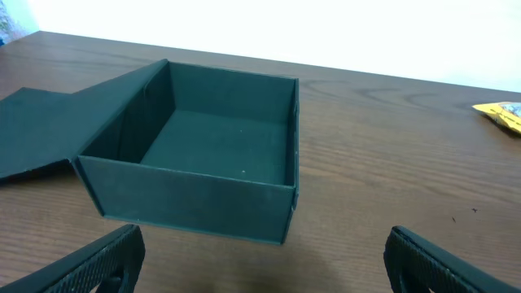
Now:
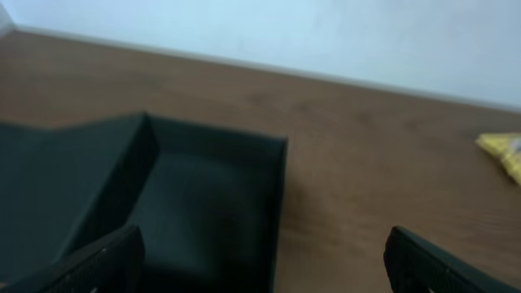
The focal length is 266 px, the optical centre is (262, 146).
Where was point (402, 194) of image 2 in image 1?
[411, 142]
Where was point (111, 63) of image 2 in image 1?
[128, 52]
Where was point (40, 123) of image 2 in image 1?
[60, 89]
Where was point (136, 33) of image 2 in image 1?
[151, 35]
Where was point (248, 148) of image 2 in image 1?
[261, 93]
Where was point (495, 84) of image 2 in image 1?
[478, 68]
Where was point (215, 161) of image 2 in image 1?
[228, 114]
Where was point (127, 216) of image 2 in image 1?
[143, 152]
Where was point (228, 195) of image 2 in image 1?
[242, 140]
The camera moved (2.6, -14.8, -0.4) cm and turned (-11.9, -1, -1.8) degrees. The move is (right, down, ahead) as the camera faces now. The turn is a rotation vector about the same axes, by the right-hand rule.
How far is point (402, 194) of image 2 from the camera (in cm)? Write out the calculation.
Same point in image 1: (411, 142)
Lens distortion: small
Corrected for the turn = (411, 142) rotated by (11.9, 1, 1.8) degrees = (422, 90)
Disparity in y = 90 - 194 = -104 px
Pixels from centre = 90 - 146 = -56 px
Depth = (focal length * move down - pixels from centre * move ahead) / disparity = (266 * (-14.8) - (-56) * (-0.4)) / (-104) = (-3936.8 - 22.4) / (-104) = -3959.2 / (-104) = 38.1 cm
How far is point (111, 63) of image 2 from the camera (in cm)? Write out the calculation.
Same point in image 1: (128, 52)
Lens distortion: small
Corrected for the turn = (128, 52) rotated by (11.9, 1, 1.8) degrees = (124, -20)
Disparity in y = -20 - 63 = -83 px
Pixels from centre = -20 - 146 = -166 px
Depth = (focal length * move down - pixels from centre * move ahead) / disparity = (266 * (-14.8) - (-166) * (-0.4)) / (-83) = (-3936.8 - 66.4) / (-83) = -4003.2 / (-83) = 48.2 cm
